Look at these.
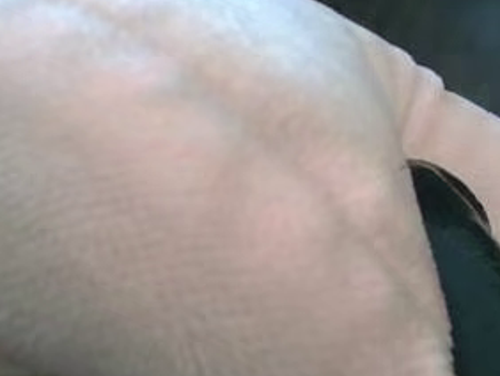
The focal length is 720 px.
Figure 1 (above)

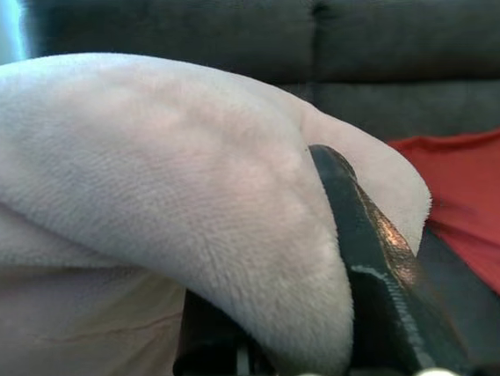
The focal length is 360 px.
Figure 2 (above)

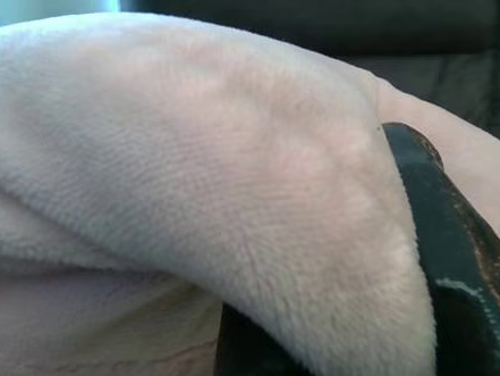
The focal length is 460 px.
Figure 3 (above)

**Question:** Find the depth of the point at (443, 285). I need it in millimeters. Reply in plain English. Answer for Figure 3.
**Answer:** Its depth is about 55 mm.

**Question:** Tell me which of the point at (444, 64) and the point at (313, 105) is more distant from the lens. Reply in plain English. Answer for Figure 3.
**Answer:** Probably the point at (444, 64).

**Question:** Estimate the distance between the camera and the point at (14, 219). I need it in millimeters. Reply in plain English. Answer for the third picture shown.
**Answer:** About 63 mm.

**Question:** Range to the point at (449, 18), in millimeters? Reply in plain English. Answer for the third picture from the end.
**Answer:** 526 mm.

